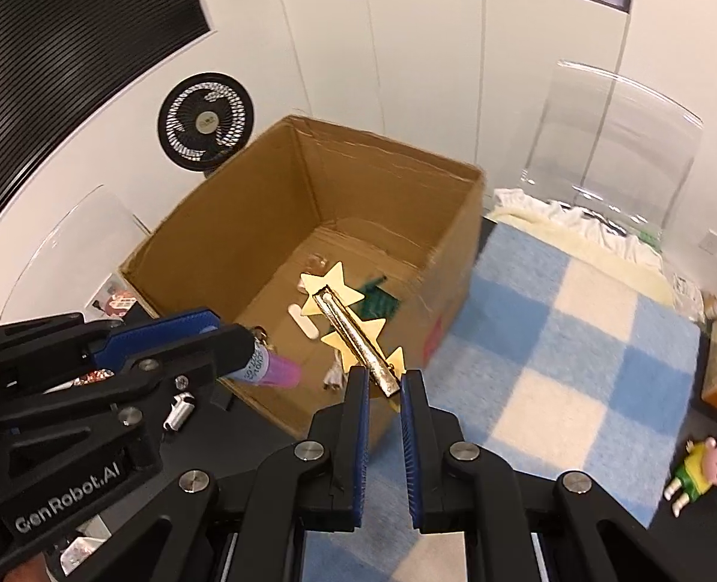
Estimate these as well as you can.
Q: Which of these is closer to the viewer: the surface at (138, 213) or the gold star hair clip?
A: The gold star hair clip.
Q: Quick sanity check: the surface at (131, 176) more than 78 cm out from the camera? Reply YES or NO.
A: YES.
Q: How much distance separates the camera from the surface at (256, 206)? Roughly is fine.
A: Approx. 47 cm.
